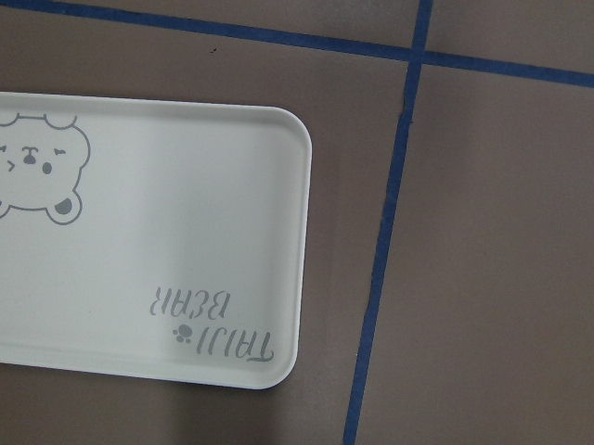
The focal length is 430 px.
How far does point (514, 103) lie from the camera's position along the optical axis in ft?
1.084

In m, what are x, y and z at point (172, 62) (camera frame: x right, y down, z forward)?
(-0.102, -0.128, 0.346)

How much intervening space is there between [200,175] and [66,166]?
112mm

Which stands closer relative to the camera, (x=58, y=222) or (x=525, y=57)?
(x=525, y=57)

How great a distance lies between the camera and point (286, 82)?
0.341m

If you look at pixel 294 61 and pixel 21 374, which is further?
pixel 21 374

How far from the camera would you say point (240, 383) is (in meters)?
0.346

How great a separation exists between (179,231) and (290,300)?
0.106 m

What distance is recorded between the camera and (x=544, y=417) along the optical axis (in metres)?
0.339

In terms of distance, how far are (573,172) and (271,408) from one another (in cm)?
30.3

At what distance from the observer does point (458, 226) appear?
0.337 m

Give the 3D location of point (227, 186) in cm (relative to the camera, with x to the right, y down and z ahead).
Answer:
(-5.7, -2.8, 34.6)

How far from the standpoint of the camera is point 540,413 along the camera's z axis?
33.9cm

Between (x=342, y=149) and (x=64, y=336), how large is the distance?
279mm

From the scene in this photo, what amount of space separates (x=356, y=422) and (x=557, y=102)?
297 millimetres

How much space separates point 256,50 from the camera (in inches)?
13.43

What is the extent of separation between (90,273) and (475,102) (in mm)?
339

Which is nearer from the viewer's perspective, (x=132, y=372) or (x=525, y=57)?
(x=525, y=57)

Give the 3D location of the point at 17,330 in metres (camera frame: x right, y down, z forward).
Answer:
(-0.238, 0.093, 0.362)

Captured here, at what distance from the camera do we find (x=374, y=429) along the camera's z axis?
348mm

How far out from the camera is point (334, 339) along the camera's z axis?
34.6 cm
